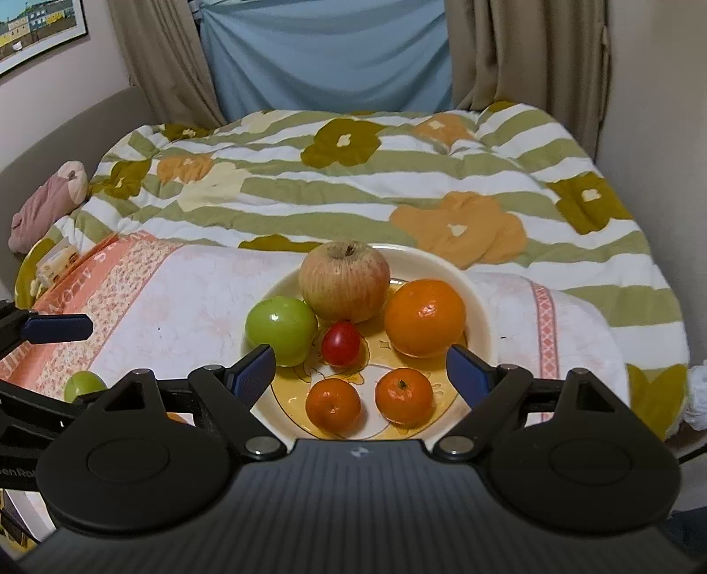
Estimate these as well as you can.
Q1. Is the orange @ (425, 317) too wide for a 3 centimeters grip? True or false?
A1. True.

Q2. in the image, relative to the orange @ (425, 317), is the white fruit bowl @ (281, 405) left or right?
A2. Left.

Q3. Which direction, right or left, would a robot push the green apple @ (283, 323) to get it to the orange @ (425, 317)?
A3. Right.

